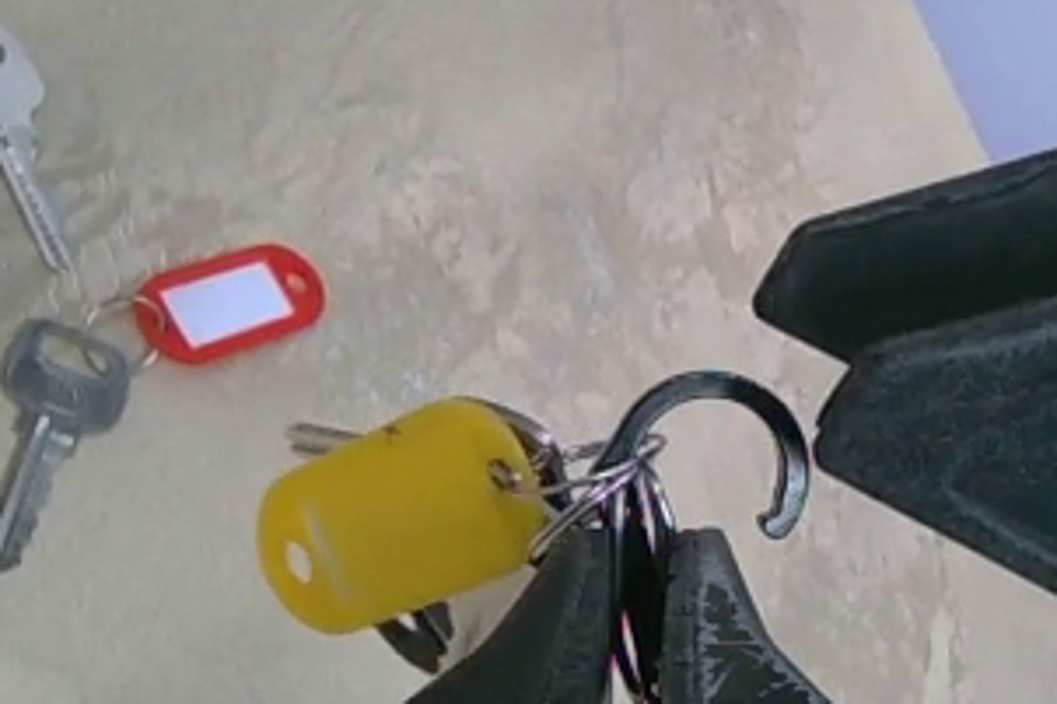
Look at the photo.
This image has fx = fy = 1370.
- After trading the spots of the yellow tag @ (390, 527) and the red clip, which way would the yellow tag @ (390, 527) have moved in the picture, right or left?
- left
- Answer true or false: the red clip is to the left of the yellow tag @ (390, 527).
- true
- If the gripper is at the image centre, which way, right or left, must it move in the image to get away from the silver key @ (61, 373)?
- right
- Suppose scene points in front of the lens get negative z values. Which object's z is the maximum of the two, the yellow tag @ (390, 527) or the red clip?
- the yellow tag
- For which would a laser rangefinder at the camera measure a longer light flight time: the yellow tag @ (390, 527) or the red clip?
- the red clip
